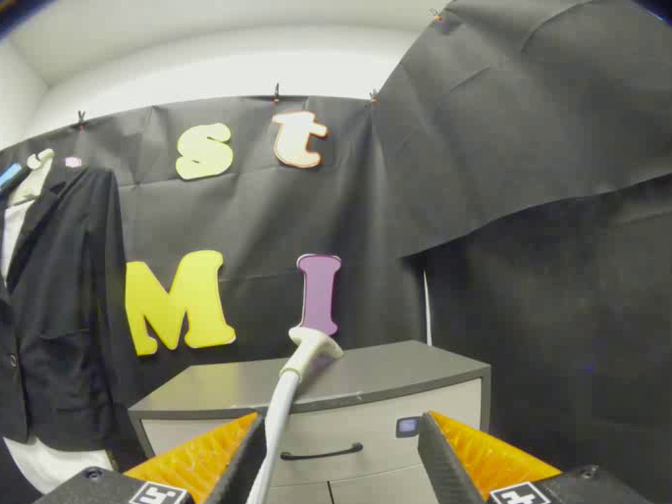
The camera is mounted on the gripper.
* **estimated depth of the garment steamer seen at 313,347:** 51.0 centimetres.
* **the point at 218,153 vs the grey cabinet seen at 341,487 closest:** The grey cabinet seen at 341,487.
* **the point at 376,262 depth:** 108.6 centimetres.
* **measured depth of the point at 443,138:** 76.6 centimetres.
* **more remote of the point at 191,471 and the point at 112,390:** The point at 112,390.
* **depth of the point at 492,185:** 60.1 centimetres.
* **the point at 340,103 distance from viewpoint:** 122.7 centimetres.
